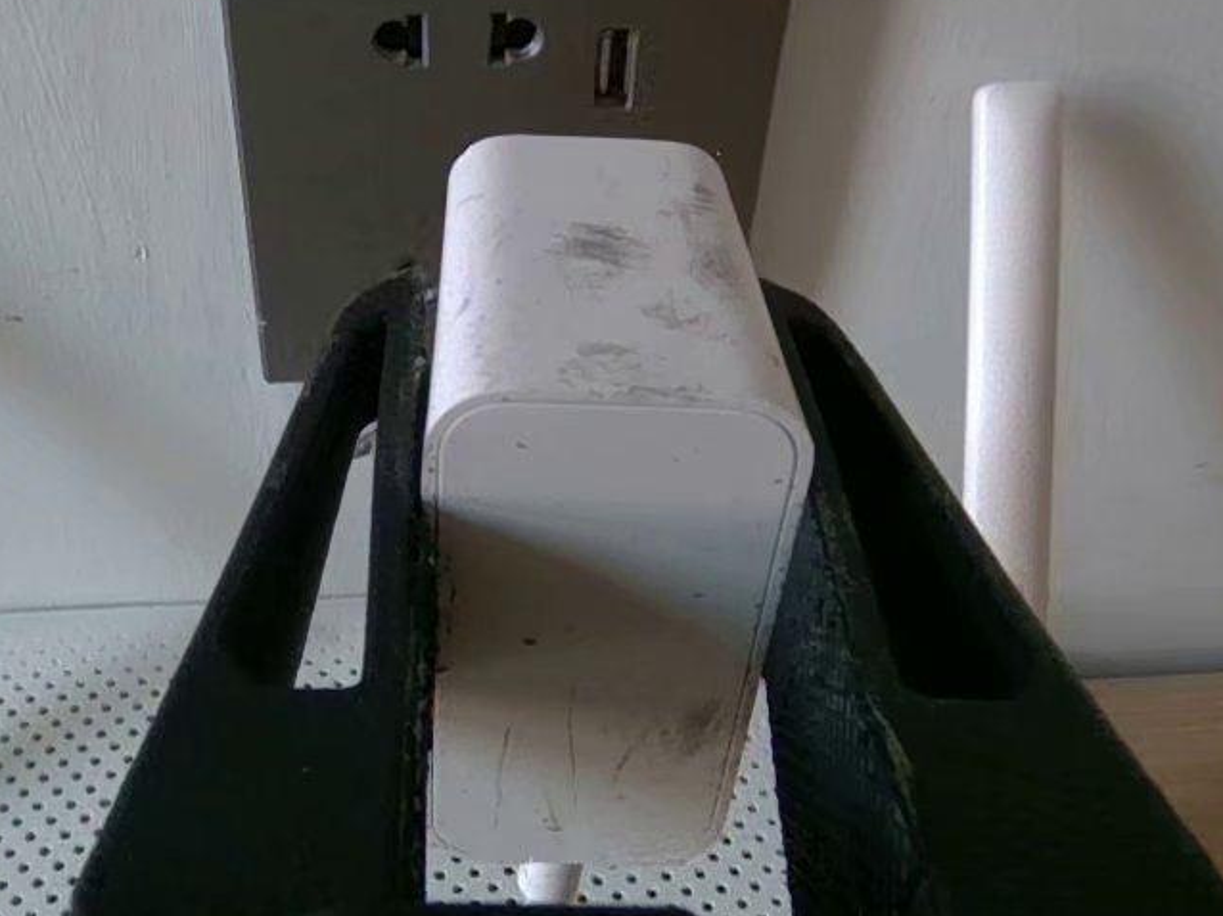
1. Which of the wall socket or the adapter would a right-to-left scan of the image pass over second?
the wall socket
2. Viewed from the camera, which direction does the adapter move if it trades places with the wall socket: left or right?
left
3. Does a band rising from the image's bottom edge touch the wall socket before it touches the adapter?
no
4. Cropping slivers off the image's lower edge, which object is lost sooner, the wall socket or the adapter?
the adapter
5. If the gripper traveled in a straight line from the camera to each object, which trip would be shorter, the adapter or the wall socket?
the adapter
